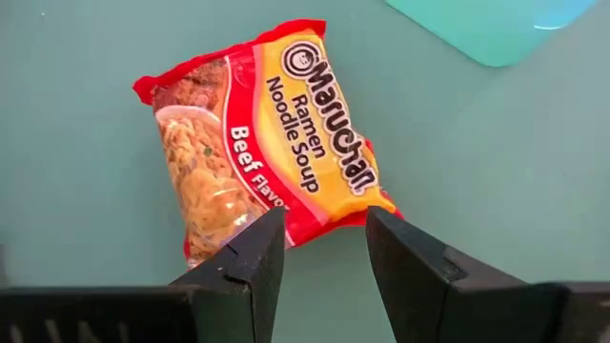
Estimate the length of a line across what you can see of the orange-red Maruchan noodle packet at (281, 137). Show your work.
Physical span ~ 10.0 cm
Edges: (171, 177), (348, 114)
Span in the image = sqrt((348 - 171)**2 + (177 - 114)**2) = 188 px
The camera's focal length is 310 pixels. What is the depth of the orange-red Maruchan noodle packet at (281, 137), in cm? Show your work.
Depth = focal length * physical span / span in the image = 310 * 10.0 / 188 = 16.5 cm
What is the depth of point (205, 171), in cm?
16.2
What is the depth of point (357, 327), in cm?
16.3
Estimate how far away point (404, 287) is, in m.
0.079
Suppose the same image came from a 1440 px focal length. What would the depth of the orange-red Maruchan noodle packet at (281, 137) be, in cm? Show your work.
Depth = focal length * physical span / span in the image = 1440 * 10.0 / 188 = 76.6 cm
